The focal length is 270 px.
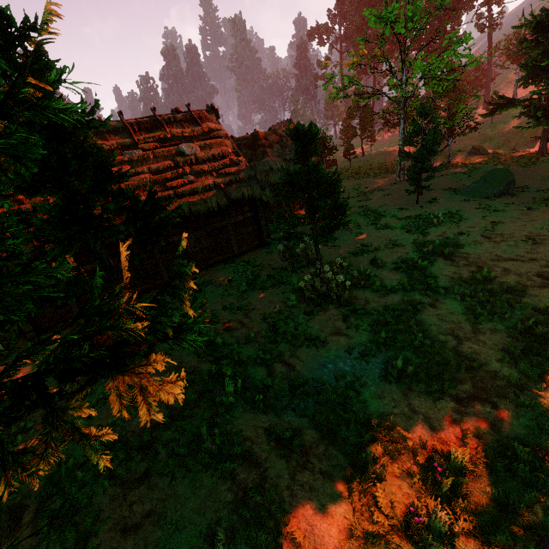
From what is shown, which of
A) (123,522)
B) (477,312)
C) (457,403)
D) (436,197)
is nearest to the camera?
(123,522)

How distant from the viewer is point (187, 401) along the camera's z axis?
6117 mm

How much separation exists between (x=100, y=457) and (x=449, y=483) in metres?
4.85

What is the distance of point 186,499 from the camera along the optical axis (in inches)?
171

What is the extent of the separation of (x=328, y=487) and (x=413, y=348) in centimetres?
431

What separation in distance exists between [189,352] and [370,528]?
19.4ft

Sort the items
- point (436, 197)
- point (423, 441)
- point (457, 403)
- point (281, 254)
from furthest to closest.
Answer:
point (436, 197) > point (281, 254) > point (457, 403) > point (423, 441)

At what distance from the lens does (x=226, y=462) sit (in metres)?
4.71

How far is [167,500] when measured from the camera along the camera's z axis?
4.41m

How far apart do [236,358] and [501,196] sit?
64.4 feet

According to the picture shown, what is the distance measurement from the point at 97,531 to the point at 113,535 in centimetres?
31

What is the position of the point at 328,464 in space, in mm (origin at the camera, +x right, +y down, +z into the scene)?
(954, 3380, 4883)

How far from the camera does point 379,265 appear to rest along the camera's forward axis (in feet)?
40.2

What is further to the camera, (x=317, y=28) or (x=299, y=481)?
(x=317, y=28)

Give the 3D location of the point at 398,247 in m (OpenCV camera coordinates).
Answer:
(6.14, -1.34, 13.60)

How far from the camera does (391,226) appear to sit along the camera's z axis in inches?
642

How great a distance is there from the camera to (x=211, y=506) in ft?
13.8

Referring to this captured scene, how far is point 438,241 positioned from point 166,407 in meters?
12.8

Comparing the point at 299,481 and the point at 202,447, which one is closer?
the point at 299,481

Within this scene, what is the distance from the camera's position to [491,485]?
440 centimetres

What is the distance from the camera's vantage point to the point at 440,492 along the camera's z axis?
433 cm

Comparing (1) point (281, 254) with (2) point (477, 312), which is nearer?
(2) point (477, 312)

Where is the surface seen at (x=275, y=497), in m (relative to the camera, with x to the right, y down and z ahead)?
(0.02, 3.39, 4.17)
